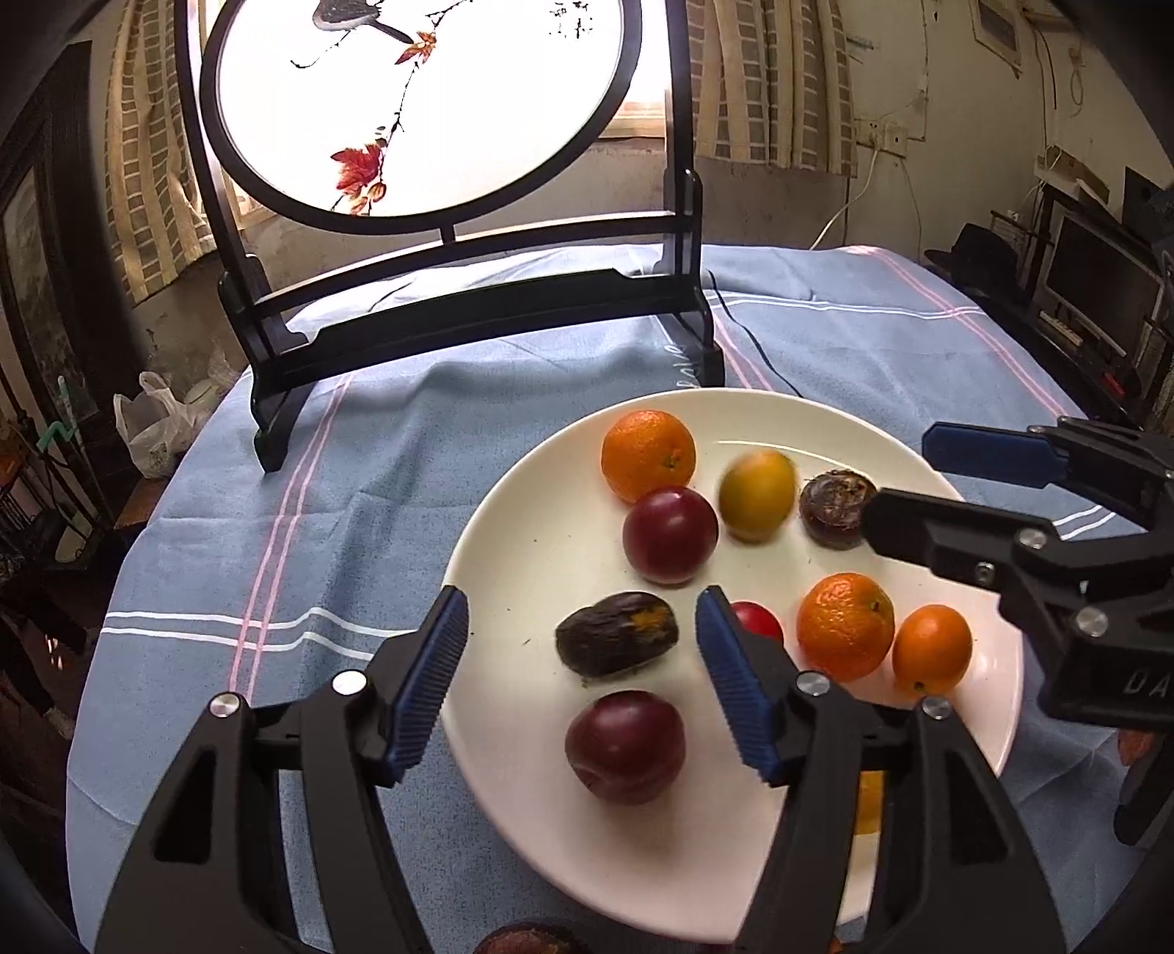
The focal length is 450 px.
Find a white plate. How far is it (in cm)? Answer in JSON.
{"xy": [514, 528], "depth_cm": 20.0}
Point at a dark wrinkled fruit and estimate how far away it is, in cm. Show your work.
Position in the image: (617, 642)
Opposite edges: (559, 659), (673, 610)
Size in pixels = √((673 - 559)² + (659 - 610)²) = 124 px
Actual size ≈ 4.4 cm
Distance = focal length × actual size / size in pixels = 450 × 4.4 / 124 = 16.0 cm
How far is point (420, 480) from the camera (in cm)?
25.7
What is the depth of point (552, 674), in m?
0.168
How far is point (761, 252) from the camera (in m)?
0.497
